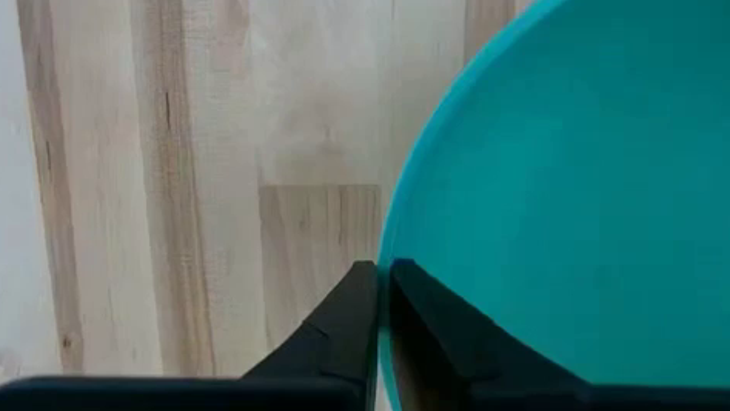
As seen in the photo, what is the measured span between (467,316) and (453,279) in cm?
5.1

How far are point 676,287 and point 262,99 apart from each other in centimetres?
14.4

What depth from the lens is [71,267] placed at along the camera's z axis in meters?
0.187

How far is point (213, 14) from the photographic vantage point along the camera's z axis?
16.8 centimetres

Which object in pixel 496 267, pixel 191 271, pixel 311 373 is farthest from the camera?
pixel 191 271

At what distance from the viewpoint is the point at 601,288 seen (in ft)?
0.494

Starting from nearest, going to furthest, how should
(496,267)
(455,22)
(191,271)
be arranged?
(496,267) → (455,22) → (191,271)

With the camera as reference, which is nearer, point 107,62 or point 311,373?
point 311,373

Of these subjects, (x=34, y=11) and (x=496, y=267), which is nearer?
(x=496, y=267)

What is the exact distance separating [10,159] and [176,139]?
69mm

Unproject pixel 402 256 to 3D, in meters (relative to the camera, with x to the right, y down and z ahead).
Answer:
(0.009, 0.012, 0.119)

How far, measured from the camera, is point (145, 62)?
0.173 m

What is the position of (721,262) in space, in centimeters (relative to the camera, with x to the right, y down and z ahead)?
(10.6, 1.7, 15.5)

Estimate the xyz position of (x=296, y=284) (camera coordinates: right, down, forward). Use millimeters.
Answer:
(-25, 29, 183)

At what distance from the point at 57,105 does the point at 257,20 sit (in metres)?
0.082

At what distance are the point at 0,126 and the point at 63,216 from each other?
4.1cm

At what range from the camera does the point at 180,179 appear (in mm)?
179

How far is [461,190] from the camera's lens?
0.124 meters

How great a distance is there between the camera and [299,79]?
0.170 metres

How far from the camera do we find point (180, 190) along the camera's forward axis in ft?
0.589

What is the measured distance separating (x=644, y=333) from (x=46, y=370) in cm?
22.0

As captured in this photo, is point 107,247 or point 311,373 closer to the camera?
point 311,373

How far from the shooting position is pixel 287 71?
0.170m
